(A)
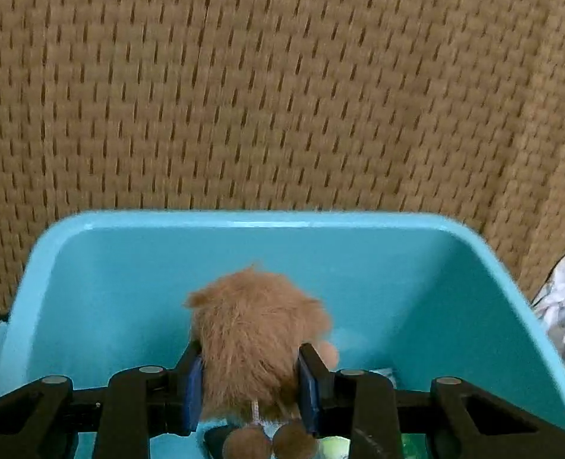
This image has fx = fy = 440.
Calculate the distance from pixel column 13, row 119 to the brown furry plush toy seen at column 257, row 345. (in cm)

22.6 cm

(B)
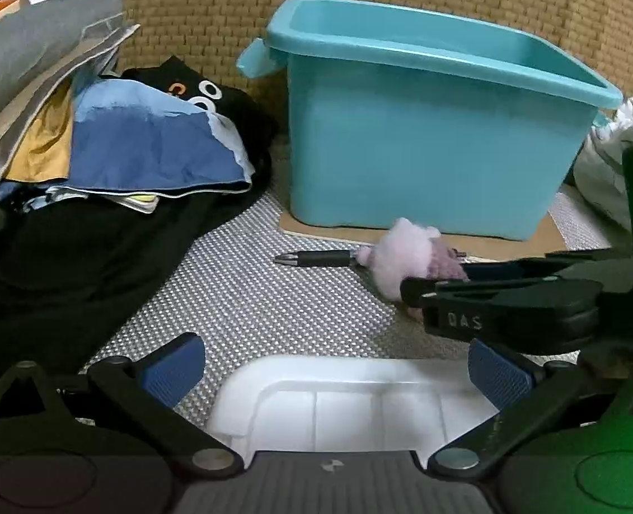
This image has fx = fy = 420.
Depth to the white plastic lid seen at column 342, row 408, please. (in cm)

20.6 cm

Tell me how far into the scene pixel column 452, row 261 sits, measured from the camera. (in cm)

25.7 cm

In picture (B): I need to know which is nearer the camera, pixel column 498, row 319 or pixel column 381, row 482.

pixel column 381, row 482

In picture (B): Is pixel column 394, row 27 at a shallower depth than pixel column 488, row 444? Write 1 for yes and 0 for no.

0

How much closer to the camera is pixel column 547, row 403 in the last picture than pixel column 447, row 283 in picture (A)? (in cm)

20.3 cm

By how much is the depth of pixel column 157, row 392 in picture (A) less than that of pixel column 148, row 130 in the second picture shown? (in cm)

21.1 cm

